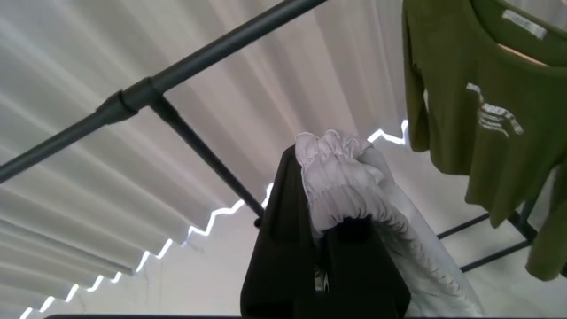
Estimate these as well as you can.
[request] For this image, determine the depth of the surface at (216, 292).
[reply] The camera is 143.5 cm from the surface at (216, 292).
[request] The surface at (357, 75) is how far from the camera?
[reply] It's about 129.4 cm away.
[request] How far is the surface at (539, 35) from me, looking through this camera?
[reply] Depth: 42.3 cm.
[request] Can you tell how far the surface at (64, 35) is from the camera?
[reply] 90.8 cm from the camera.
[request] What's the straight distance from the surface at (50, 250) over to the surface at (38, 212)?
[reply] My estimate is 31.7 cm.
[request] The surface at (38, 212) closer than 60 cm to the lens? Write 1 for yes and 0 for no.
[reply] 0
